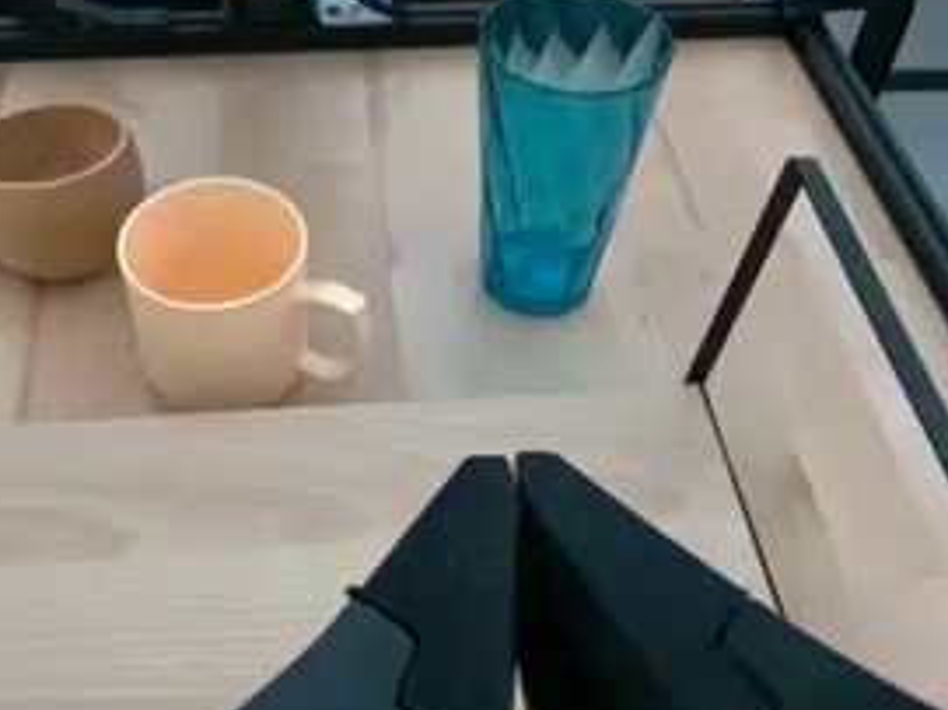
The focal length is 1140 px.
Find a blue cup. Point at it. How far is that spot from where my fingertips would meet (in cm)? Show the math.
Where the fingertips would meet: at (509, 498), depth ≈ 10.9 cm
Blue cup: at (575, 50), depth ≈ 55.4 cm
Ahead = object depth - fingertip depth = 55.4 - 10.9 = 44.5 cm
Right of the fingertips ≈ 7.6 cm
Down from the fingertips ≈ -14.3 cm
Straight-line distance = √(ahead² + right² + down²) = √(44.5² + 7.6² + (-14.3)²) = 47.4 cm
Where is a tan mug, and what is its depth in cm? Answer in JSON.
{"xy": [15, 194], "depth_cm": 56.4}
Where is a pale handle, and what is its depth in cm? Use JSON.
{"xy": [327, 368], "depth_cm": 54.7}
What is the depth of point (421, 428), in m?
0.502
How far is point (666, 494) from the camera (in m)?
0.481
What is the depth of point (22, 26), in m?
0.746
